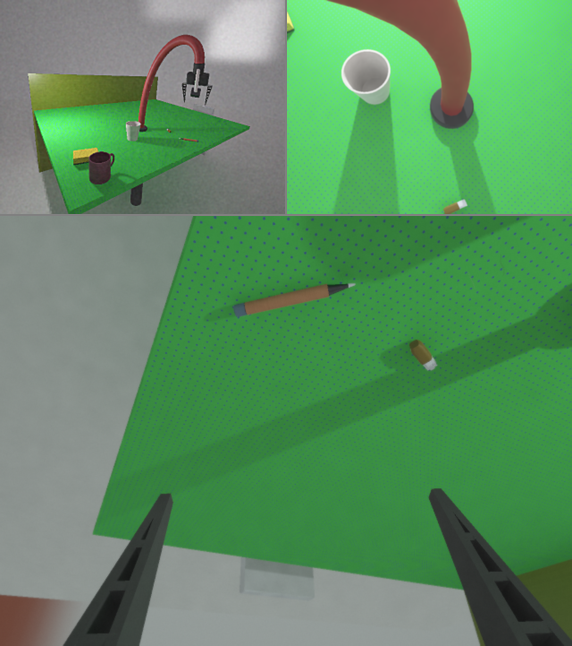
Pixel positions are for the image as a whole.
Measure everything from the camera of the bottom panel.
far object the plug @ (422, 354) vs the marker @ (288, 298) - The plug.
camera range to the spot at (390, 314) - 37 centimeters.
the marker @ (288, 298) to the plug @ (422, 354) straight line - 16 centimeters.
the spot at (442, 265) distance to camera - 33 centimeters.
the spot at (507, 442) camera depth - 56 centimeters.
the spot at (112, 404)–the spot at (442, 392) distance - 124 centimeters.
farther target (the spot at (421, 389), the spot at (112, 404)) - The spot at (112, 404).
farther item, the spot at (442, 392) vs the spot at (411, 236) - The spot at (442, 392).
